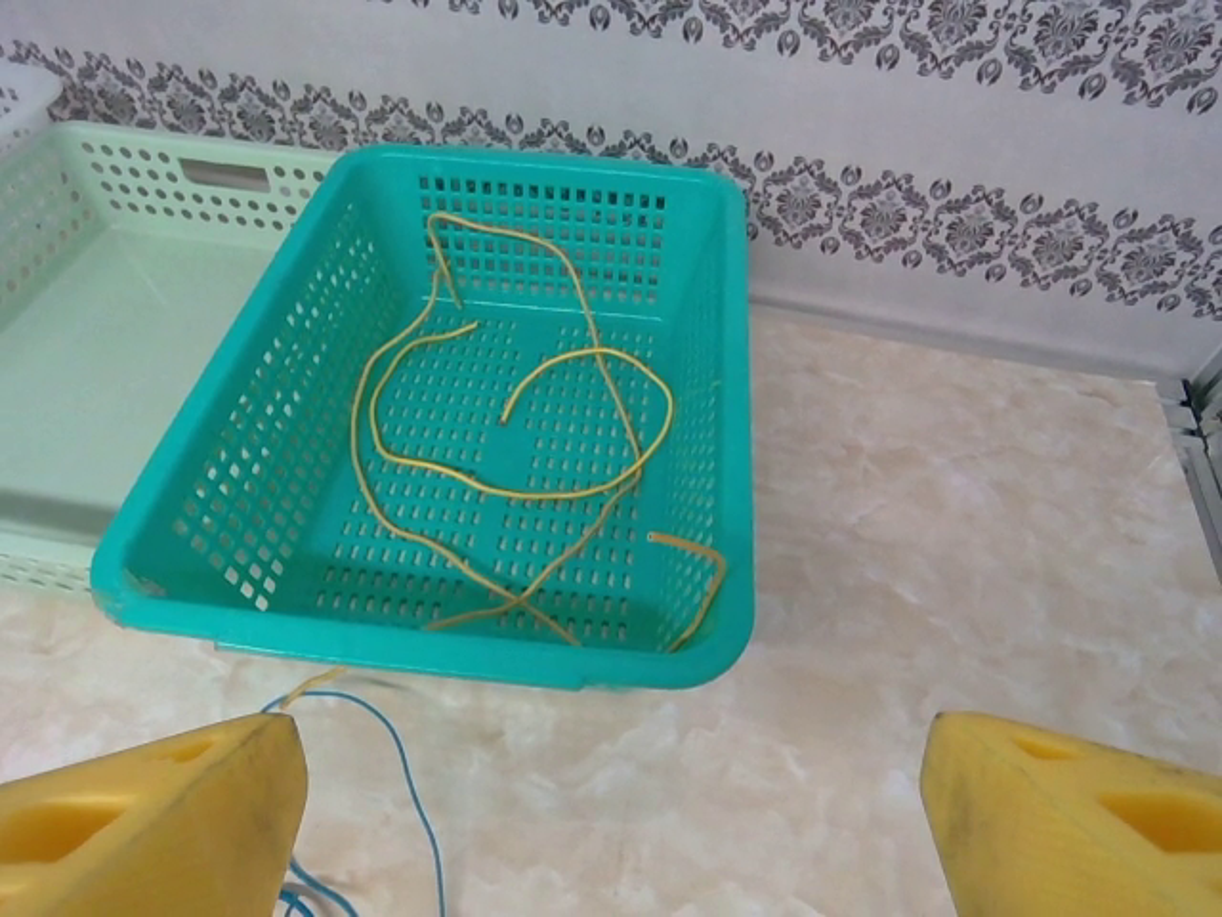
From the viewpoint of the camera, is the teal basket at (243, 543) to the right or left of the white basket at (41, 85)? Right.
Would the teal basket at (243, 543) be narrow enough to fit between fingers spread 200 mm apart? No.
